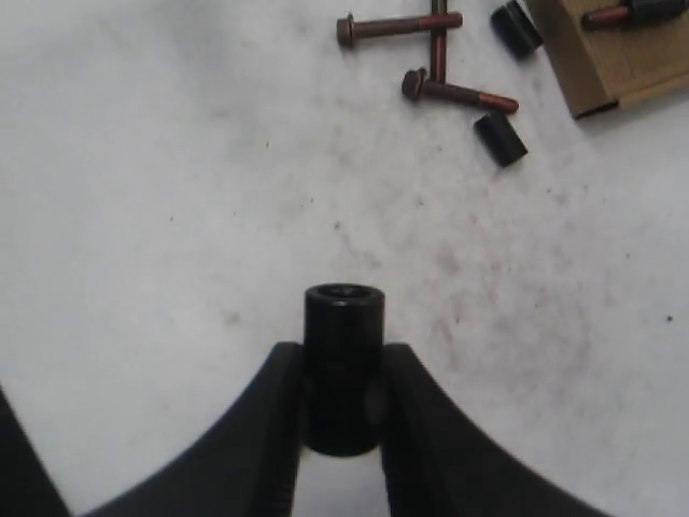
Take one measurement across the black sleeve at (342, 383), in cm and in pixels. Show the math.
Actual size ≈ 3.6 cm
Opposite edges: (342, 456), (344, 283)
Size in the image = √((344 - 342)² + (456 - 283)²) = 173 px
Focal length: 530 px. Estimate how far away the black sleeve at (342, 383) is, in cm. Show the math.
Distance = focal length · actual size / size in the image = 530 · 3.6 / 173 = 11.0 cm
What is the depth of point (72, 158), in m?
0.302
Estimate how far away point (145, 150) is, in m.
0.309
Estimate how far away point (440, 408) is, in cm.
8.8
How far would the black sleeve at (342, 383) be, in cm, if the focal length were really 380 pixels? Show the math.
Distance = focal length · actual size / size in the image = 380 · 3.6 / 173 = 7.9 cm
